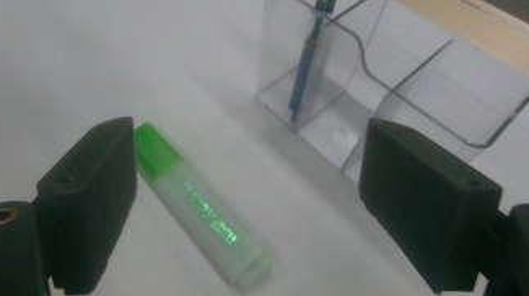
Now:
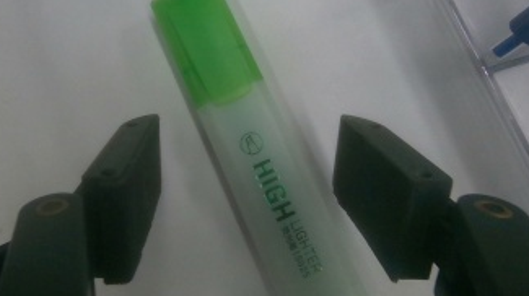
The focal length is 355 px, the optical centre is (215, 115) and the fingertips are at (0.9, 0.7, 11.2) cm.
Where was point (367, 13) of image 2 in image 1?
[229, 121]
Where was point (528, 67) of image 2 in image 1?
[312, 124]
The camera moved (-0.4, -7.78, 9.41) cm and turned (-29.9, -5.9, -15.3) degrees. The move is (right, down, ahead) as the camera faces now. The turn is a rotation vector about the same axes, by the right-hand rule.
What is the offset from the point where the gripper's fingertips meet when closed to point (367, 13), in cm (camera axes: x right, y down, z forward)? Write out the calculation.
In image 1: (229, 121)
Lens distortion: small
Without the rotation = (229, 121) rotated by (29.9, 5.9, 15.3) degrees = (296, -70)
Disparity in y = -70 − 13 = -83 px
Pixels from centre = -70 − 115 = -185 px
Depth = (focal length × move down − pixels from centre × move ahead) ÷ disparity = (355 × (-7.78) − (-185) × 9.41) ÷ (-83) = (-2761.9 − (-1740.85)) ÷ (-83) = -1021.05 ÷ (-83) = 12.3 cm
Right of the camera = (x − centre x) × depth ÷ focal length = (367 − 215) × 12.3 ÷ 355 = 5.3 cm
Down from the camera = (y − centre y) × depth ÷ focal length = (13 − 115) × 12.3 ÷ 355 = -3.5 cm
Offset = (right, down, depth) − fingertips = (5.3, -3.5, 12.3) − (0.9, 0.7, 11.2) = (4.4, -4.2, 1.1) cm
Between the fingers? no
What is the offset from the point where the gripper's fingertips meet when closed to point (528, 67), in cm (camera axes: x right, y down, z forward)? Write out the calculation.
In image 1: (312, 124)
Lens distortion: small
Without the rotation = (312, 124) rotated by (29.9, 5.9, 15.3) degrees = (387, -41)
Disparity in x = 387 − 528 = -141 px
Pixels from centre = 387 − 215 = 172 px
Depth = (focal length × move right − pixels from centre × move ahead) ÷ disparity = (355 × (-0.4) − 172 × 9.41) ÷ (-141) = (-142 − 1618.52) ÷ (-141) = -1760.52 ÷ (-141) = 12.5 cm
Right of the camera = (x − centre x) × depth ÷ focal length = (528 − 215) × 12.5 ÷ 355 = 11.0 cm
Down from the camera = (y − centre y) × depth ÷ focal length = (67 − 115) × 12.5 ÷ 355 = -1.7 cm
Offset = (right, down, depth) − fingertips = (11.0, -1.7, 12.5) − (0.9, 0.7, 11.2) = (10.1, -2.4, 1.3) cm
Between the fingers? no
